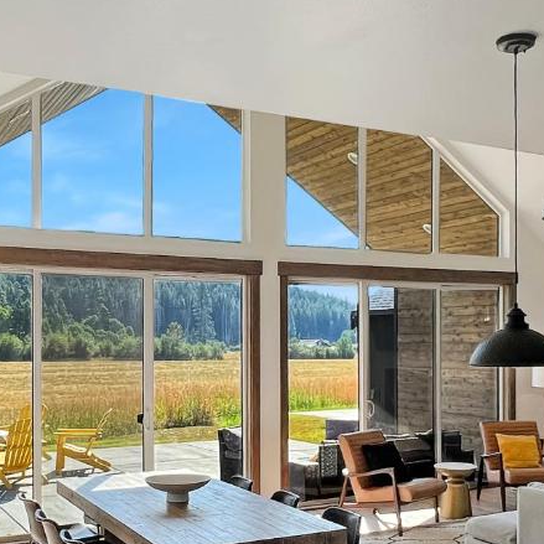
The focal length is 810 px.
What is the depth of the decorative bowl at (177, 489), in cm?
457.8
